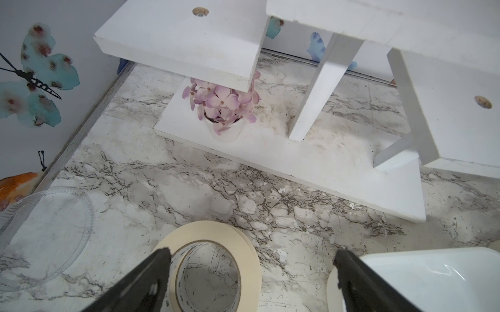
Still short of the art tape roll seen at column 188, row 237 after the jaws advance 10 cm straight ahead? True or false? false
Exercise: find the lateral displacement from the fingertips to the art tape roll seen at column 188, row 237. left: 6.7 cm
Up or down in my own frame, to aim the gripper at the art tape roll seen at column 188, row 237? down
